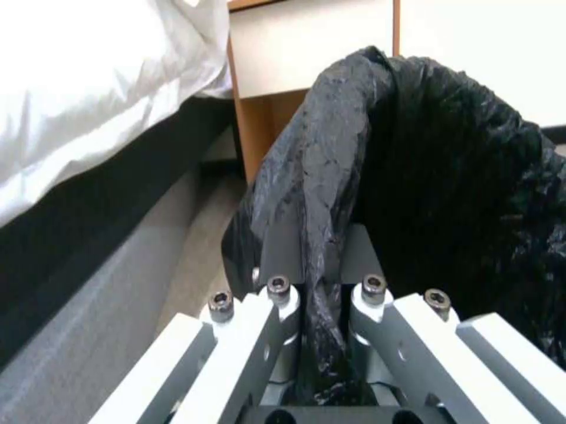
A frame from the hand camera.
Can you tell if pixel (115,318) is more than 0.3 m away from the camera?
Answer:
yes
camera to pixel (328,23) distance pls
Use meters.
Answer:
0.632 m
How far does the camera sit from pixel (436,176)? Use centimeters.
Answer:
19.8 cm
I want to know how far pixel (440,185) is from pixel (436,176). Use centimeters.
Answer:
0.6 cm
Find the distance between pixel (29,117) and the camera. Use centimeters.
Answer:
27.5 cm
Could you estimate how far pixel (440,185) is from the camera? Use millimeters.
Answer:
199 mm
